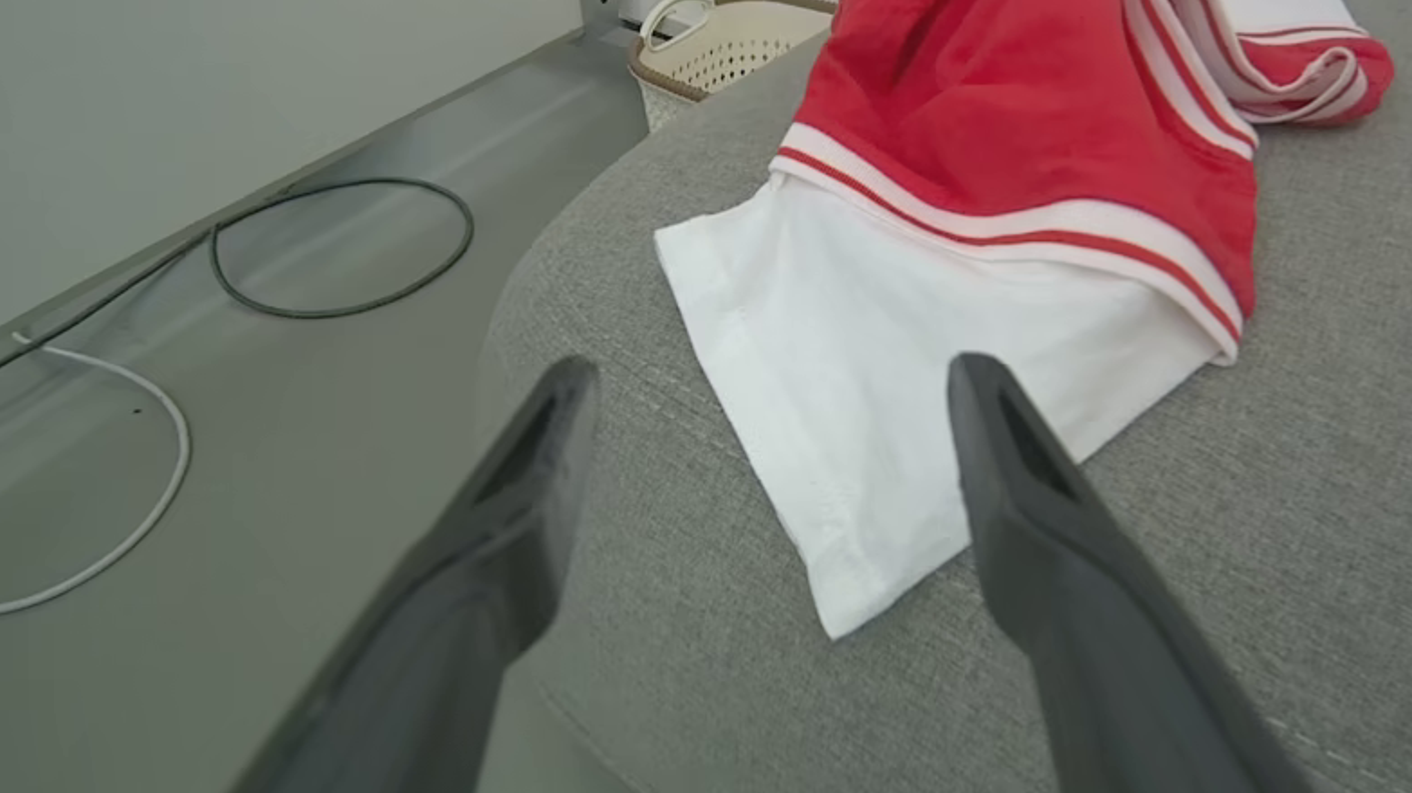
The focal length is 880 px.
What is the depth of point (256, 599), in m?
0.50
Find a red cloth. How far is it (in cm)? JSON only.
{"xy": [1039, 92], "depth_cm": 23.4}
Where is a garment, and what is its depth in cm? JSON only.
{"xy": [999, 209], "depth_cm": 23.5}
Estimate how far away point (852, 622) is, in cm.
21.0
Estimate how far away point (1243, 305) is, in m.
0.22
